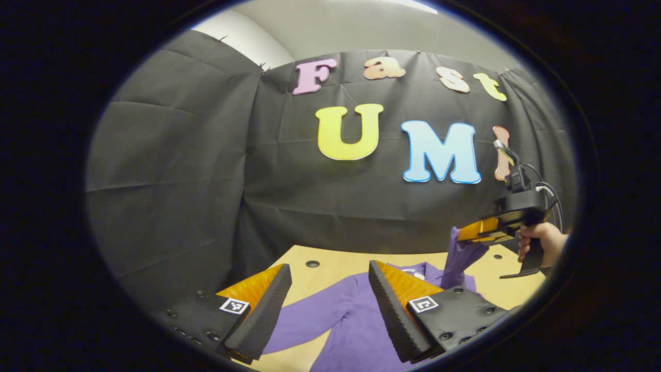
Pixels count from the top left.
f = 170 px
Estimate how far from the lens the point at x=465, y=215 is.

Roughly 568 millimeters.

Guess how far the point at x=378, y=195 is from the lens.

Roughly 680 millimeters.

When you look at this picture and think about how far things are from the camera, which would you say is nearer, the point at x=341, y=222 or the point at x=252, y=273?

The point at x=341, y=222.

